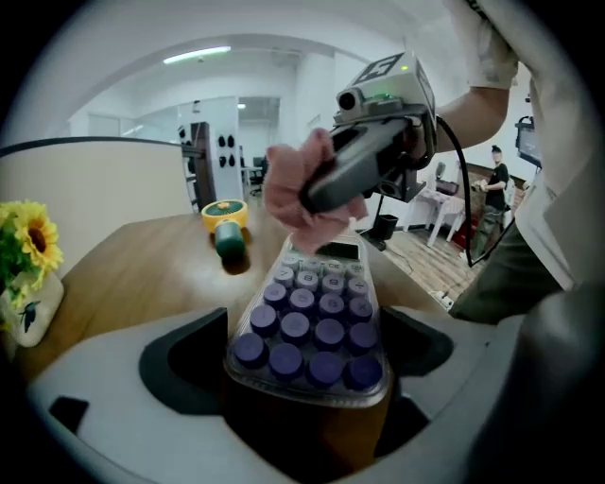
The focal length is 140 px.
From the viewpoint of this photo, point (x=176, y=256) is 6.4 inches away.
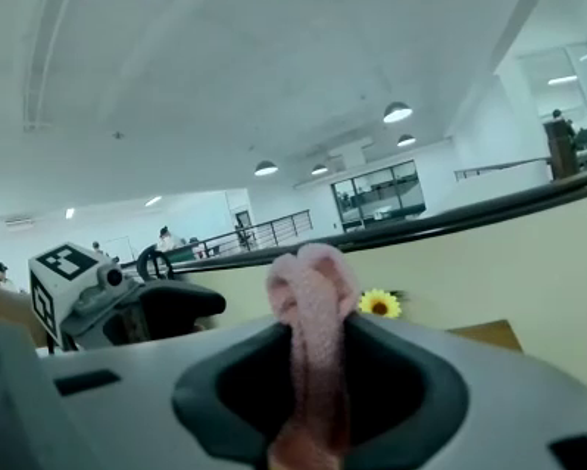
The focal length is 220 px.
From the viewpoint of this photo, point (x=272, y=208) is 273.1 inches away.
